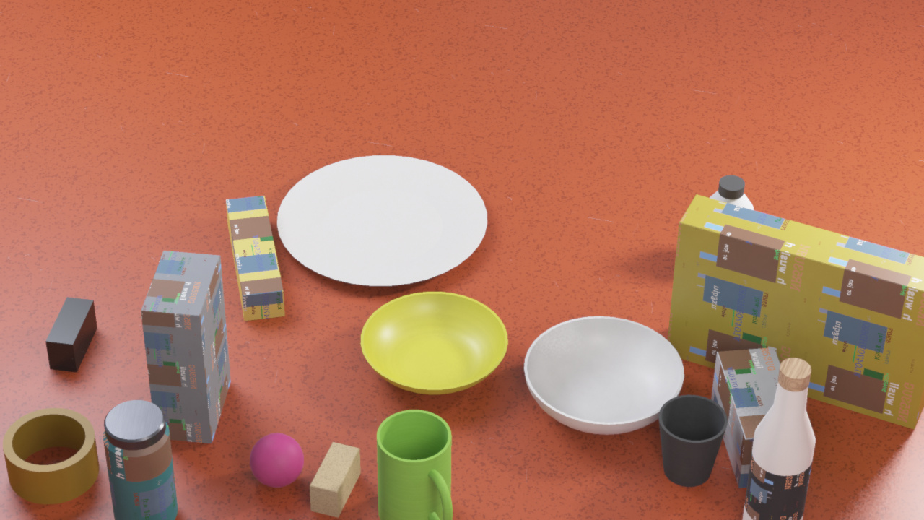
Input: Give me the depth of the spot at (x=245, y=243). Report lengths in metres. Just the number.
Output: 2.42
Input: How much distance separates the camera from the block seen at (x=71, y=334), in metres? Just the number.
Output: 2.29
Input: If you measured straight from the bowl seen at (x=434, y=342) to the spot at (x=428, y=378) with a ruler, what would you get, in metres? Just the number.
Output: 0.06
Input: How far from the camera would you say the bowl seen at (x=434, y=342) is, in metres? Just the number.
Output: 2.34
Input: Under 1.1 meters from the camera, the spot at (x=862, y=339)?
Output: no
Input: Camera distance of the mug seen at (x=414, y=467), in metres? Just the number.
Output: 2.05
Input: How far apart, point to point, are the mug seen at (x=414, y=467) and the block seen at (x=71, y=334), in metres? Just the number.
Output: 0.47
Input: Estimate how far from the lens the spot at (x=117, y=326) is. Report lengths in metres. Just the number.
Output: 2.36
